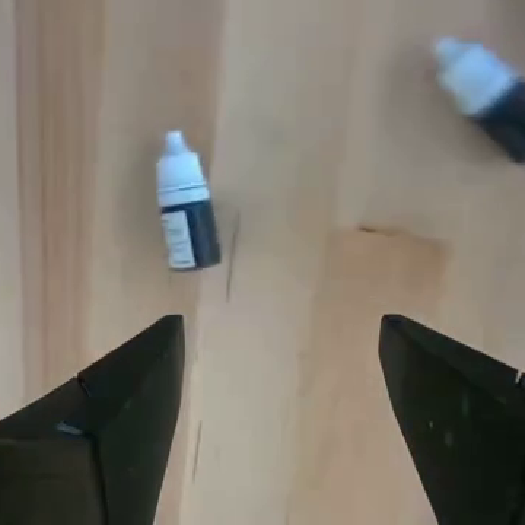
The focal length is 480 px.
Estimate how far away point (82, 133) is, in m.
0.18
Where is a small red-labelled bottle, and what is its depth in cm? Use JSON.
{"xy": [498, 99], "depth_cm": 14.8}
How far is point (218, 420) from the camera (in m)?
0.20
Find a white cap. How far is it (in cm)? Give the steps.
Pixel: (477, 78)
Endpoints: (441, 37), (496, 100)
Size in the image = sqrt((496 - 441)**2 + (100 - 37)**2) = 84 px
Physical size ~ 2.7 cm
Depth = focal length * physical size / size in the image = 480 * 2.7 / 84 = 15.4 cm
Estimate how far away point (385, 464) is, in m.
0.19
